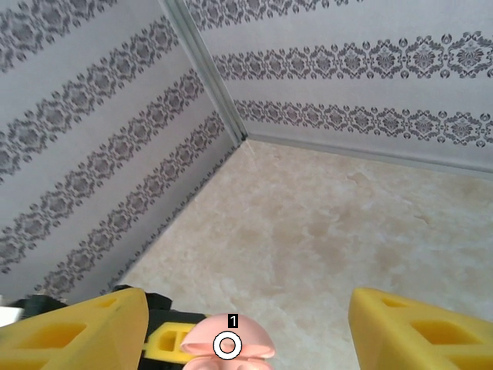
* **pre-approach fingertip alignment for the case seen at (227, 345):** 10 mm to the left / 63 mm down
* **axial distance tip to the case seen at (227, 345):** 32 mm
